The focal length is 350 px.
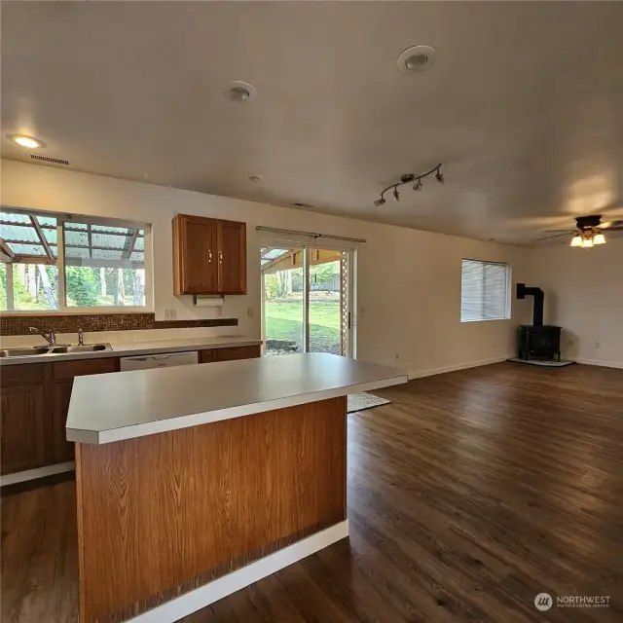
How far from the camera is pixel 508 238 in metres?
6.75

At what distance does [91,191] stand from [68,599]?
3053mm

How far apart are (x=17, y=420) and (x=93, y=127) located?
215 centimetres

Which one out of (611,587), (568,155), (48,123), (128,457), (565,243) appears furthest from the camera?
(565,243)

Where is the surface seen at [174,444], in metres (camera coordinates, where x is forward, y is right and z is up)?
(1.50, -0.58, -0.57)

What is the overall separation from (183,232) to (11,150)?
137 cm

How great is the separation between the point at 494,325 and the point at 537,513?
225 inches

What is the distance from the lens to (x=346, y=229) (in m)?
5.04

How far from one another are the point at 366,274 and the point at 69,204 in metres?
3.70

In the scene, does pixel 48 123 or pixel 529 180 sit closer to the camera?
pixel 48 123

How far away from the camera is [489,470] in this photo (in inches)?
110

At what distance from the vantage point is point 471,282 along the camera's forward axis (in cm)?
704

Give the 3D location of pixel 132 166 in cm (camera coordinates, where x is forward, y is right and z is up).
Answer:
(305, -155, 126)

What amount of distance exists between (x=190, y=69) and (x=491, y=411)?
445cm

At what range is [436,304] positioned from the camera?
6258mm

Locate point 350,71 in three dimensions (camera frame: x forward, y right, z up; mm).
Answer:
(1763, 198, 1204)

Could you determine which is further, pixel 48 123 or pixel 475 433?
pixel 475 433

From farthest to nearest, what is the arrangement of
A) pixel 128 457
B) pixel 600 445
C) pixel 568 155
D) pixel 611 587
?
pixel 600 445 → pixel 568 155 → pixel 611 587 → pixel 128 457

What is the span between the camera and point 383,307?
5492mm

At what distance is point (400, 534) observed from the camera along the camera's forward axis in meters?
2.04

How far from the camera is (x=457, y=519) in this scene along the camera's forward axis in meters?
2.18

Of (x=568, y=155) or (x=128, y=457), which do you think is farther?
(x=568, y=155)

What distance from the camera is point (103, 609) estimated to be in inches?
53.3
